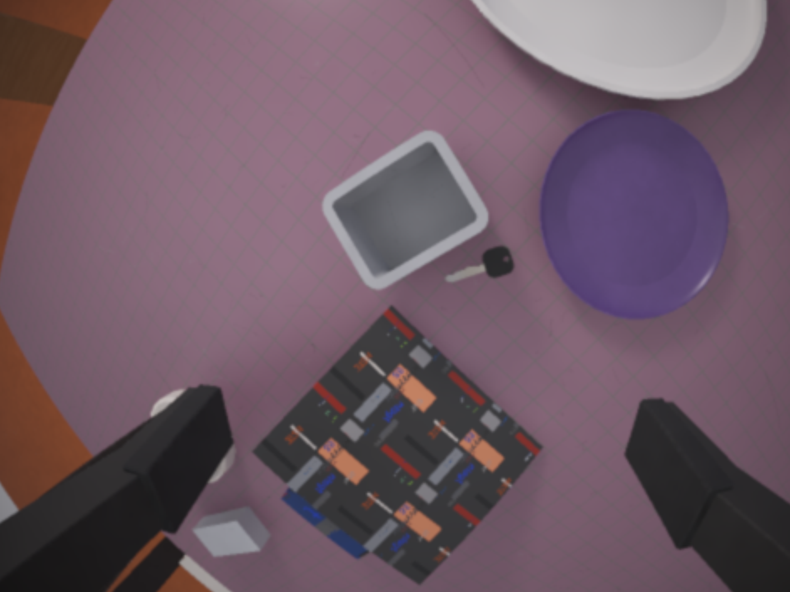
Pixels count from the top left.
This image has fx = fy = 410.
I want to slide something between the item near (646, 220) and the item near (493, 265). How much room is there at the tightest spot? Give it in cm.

2.4

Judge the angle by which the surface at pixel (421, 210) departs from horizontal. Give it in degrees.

0

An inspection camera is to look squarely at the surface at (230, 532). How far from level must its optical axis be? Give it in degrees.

89

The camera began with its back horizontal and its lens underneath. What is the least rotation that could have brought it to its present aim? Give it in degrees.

17

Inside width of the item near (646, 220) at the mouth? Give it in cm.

13.4

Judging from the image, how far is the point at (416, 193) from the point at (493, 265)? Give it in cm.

6.8

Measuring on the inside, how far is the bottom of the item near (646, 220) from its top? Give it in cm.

1.2

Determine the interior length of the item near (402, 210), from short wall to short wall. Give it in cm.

6.7

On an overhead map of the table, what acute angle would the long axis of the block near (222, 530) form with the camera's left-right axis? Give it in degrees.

29

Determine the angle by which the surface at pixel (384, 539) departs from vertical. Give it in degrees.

62

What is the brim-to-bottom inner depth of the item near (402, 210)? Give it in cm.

4.1

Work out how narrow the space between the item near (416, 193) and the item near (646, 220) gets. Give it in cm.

3.2

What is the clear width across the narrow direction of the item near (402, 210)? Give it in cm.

5.1

